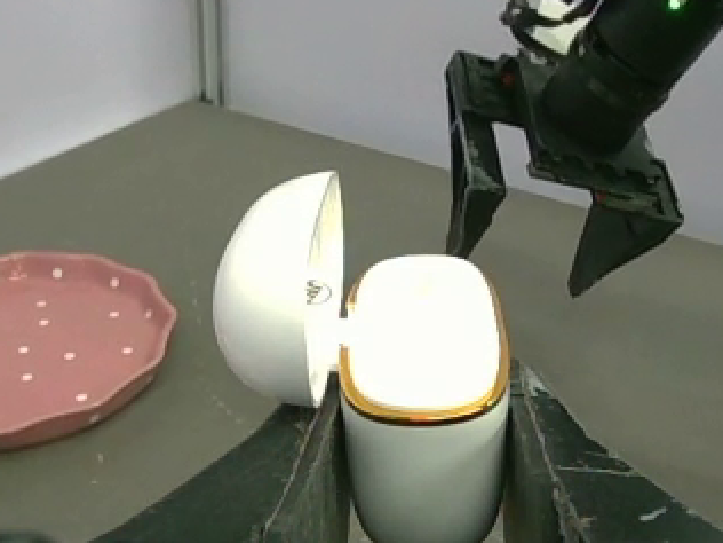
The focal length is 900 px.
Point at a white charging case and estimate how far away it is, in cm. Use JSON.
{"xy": [417, 349], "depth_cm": 11.7}
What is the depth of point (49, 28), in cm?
82.3
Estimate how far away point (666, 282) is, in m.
0.716
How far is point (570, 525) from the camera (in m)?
0.083
